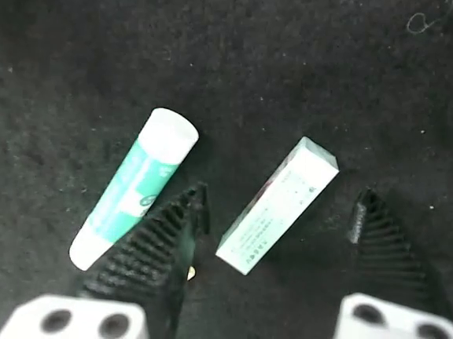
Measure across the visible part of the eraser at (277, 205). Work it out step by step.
True size ≈ 6.3 cm
Endpoints: (229, 264), (324, 149)
Size in pixels = √((324 − 229)² + (264 − 149)²) = 149 px
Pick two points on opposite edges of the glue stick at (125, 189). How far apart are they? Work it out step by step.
True size ≈ 2.0 cm
Endpoints: (110, 180), (151, 204)
Size in pixels = √((151 − 110)² + (204 − 180)²) = 48 px
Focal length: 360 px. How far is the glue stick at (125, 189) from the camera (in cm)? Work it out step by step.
Distance from the camera = focal length × true size / size in pixels = 360 × 2.0 / 48 = 15.0 cm
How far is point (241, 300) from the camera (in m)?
0.178
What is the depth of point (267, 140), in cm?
14.7
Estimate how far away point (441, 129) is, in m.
0.132
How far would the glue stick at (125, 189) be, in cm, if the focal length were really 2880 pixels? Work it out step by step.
Distance from the camera = focal length × true size / size in pixels = 2880 × 2.0 / 48 = 120.0 cm
